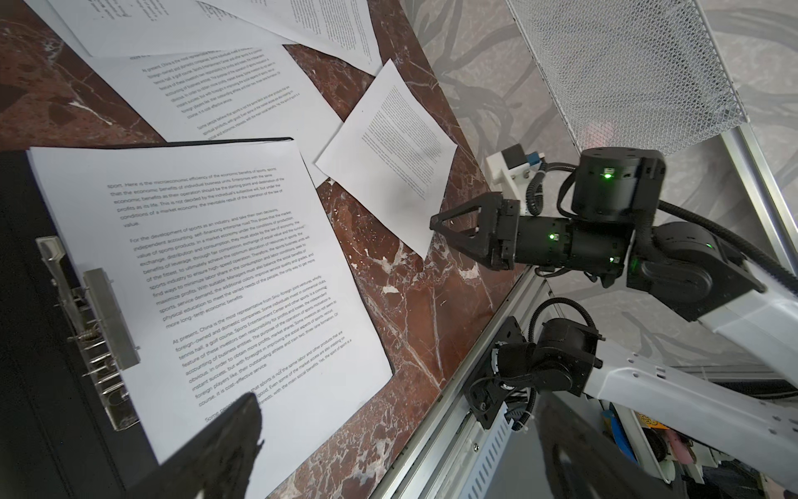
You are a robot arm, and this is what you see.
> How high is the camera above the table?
The camera is at 29.6 cm.
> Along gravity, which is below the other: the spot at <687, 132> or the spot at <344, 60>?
It's the spot at <344, 60>.
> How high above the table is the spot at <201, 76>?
Its height is 0.0 cm.
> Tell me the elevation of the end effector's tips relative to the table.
The drop is 21.3 cm.
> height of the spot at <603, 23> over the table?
It's 28.3 cm up.
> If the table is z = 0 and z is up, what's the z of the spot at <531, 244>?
Its height is 16.2 cm.
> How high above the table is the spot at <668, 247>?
Its height is 26.8 cm.
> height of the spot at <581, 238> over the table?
It's 20.6 cm up.
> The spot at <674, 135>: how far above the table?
Its height is 30.5 cm.
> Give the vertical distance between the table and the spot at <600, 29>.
Its height is 27.6 cm.
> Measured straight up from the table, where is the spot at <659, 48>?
It's 32.8 cm up.
